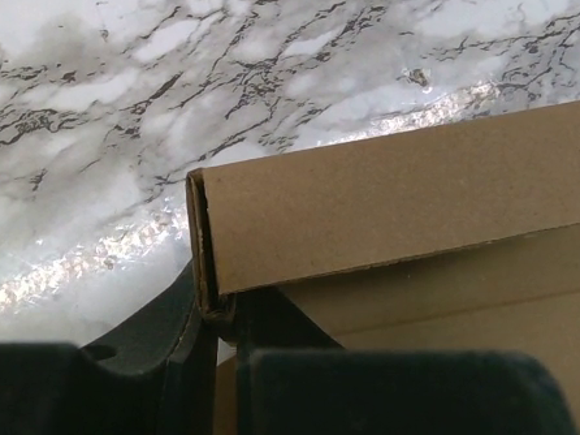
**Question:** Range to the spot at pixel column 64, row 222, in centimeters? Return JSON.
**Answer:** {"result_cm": 16.2}

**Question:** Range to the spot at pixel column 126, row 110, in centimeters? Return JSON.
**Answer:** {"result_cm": 16.5}

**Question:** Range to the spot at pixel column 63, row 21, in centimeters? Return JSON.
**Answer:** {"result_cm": 16.5}

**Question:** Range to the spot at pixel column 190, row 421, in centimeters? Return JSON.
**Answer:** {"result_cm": 7.5}

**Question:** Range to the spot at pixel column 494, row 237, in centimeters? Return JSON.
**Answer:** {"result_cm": 8.5}

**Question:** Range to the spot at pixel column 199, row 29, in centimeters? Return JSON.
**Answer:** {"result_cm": 16.9}

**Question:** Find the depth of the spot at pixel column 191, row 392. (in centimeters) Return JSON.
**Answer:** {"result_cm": 7.6}

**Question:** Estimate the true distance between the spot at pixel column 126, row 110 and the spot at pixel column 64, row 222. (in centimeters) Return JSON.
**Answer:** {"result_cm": 4.2}

